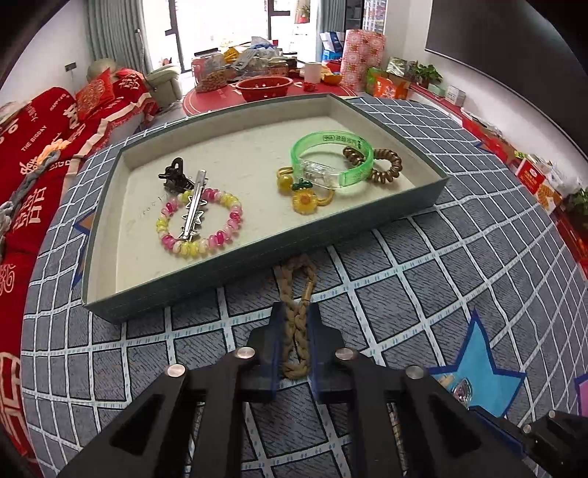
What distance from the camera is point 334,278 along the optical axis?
143mm

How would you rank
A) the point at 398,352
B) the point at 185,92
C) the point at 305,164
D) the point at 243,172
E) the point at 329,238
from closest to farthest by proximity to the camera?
1. the point at 398,352
2. the point at 329,238
3. the point at 305,164
4. the point at 243,172
5. the point at 185,92

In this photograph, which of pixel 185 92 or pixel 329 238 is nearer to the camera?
pixel 329 238

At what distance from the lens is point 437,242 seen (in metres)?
0.159

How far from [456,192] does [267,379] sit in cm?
25.2

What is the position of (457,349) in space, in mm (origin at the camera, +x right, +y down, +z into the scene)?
(106, 65, 111)

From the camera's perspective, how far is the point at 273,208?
0.172 metres

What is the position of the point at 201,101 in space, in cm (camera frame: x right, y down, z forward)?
(-36.7, -58.1, 68.3)

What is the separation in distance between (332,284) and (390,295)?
0.039 meters

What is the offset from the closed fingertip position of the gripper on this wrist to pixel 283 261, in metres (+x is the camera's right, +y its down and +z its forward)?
(-0.008, -0.028, 0.016)

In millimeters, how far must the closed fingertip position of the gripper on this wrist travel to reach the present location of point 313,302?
11

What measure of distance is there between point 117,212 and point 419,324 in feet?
0.886

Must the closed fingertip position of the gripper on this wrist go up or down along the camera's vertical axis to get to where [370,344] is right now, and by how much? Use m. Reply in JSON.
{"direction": "down", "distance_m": 0.019}

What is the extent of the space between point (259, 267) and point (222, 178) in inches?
4.19

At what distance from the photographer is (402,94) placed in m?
1.585

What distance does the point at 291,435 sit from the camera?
0.294ft

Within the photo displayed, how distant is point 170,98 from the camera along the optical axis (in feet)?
5.339

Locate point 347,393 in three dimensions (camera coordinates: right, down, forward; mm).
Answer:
(17, 47, 64)

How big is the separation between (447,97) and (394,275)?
7.319ft

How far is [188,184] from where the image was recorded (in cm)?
18.2

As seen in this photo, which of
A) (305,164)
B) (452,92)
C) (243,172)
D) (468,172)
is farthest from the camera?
(452,92)

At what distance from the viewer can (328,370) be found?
7.3 centimetres

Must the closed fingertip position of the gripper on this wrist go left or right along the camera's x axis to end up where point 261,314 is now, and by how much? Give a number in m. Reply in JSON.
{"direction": "left", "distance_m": 0.020}

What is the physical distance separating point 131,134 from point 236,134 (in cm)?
173.0

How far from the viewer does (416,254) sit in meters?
0.154

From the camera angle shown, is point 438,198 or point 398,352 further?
point 438,198

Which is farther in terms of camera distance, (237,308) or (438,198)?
(438,198)
